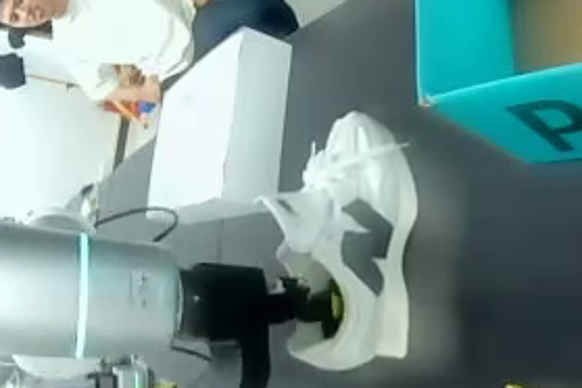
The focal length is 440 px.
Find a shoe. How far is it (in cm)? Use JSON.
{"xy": [351, 217], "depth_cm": 44.7}
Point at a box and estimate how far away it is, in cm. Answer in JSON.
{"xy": [222, 119], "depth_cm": 64.9}
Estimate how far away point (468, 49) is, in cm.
32.5
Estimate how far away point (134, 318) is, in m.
0.293
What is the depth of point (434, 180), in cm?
46.2
